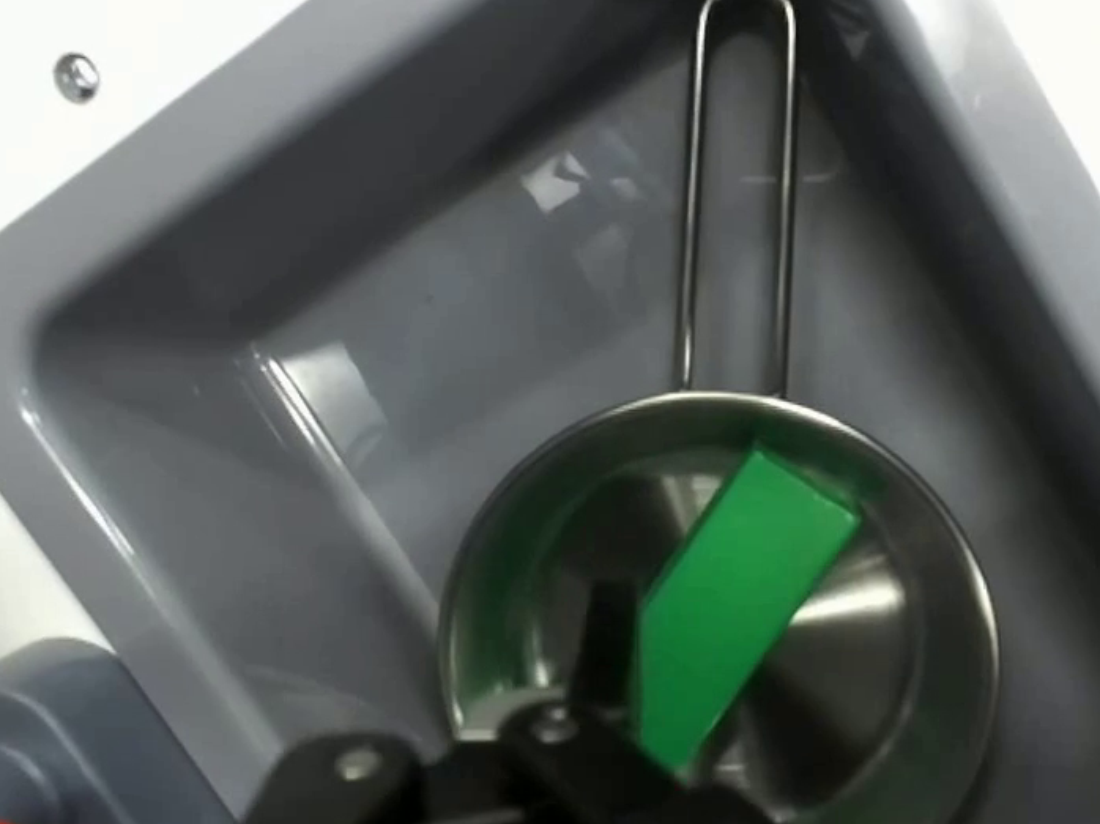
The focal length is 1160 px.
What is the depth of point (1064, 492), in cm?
24.8
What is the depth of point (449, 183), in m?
0.26
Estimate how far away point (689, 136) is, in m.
0.23
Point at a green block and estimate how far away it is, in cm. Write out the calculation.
Position in the image: (771, 533)
Edges: (664, 569), (771, 645)
Size in pixels = √((771 - 664)² + (645 - 569)²) = 131 px
Actual size ≈ 2.7 cm
Distance = focal length × actual size / size in pixels = 1160 × 2.7 / 131 = 23.9 cm
